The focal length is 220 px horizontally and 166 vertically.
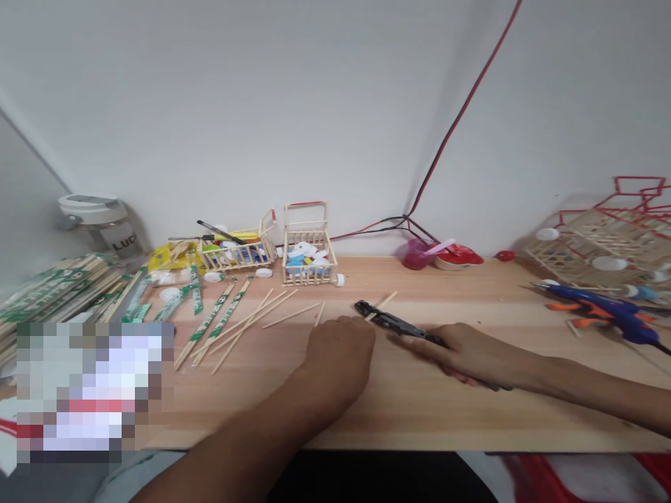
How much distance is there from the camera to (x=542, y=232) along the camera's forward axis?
0.53 meters

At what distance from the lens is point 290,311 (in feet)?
1.19

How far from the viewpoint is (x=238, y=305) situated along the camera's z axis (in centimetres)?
35.3

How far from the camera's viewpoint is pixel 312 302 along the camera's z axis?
0.39 metres

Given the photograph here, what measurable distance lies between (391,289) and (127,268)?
506 mm

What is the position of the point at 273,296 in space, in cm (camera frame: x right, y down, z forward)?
(-11.2, 10.7, 38.6)

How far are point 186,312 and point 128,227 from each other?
24.5 cm

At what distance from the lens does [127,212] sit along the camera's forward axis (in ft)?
1.16

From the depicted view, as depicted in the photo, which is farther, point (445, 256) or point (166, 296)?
point (445, 256)

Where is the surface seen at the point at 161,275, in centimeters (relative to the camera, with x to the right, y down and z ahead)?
(-32.3, 6.1, 36.1)

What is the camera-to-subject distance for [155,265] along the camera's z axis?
36.8 cm

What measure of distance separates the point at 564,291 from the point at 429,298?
22.3 centimetres

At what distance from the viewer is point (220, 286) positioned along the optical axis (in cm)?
38.2

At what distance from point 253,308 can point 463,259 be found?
1.508 ft

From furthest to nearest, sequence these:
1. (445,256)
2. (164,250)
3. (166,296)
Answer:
(445,256)
(164,250)
(166,296)

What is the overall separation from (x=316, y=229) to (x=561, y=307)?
46.7 cm

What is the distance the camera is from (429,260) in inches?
20.36

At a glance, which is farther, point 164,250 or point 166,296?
point 164,250

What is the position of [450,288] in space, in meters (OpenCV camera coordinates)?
(0.218, 0.096, 0.484)

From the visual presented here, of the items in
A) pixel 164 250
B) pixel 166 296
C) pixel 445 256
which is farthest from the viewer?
pixel 445 256

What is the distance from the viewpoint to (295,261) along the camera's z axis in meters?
0.41

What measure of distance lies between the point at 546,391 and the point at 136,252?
24.99 inches
